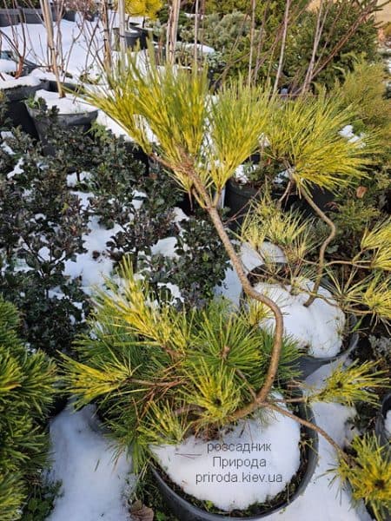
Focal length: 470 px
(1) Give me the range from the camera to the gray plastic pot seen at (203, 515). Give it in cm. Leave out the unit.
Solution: 83.0
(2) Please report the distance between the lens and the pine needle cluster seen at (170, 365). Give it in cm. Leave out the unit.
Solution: 79.9
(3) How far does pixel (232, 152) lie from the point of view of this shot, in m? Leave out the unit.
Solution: 0.587
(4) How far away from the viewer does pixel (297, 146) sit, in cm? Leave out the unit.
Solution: 78.6
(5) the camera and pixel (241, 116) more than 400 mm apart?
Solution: Yes.
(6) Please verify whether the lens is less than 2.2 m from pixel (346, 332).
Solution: Yes.
